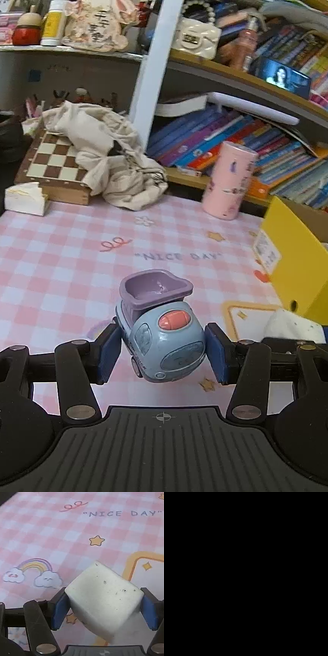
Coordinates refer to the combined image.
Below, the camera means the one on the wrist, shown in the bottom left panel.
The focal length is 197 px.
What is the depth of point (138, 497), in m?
0.422
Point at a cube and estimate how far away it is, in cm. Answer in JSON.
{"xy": [103, 603], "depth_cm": 12.2}
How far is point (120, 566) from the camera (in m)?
0.286
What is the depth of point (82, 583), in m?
0.133
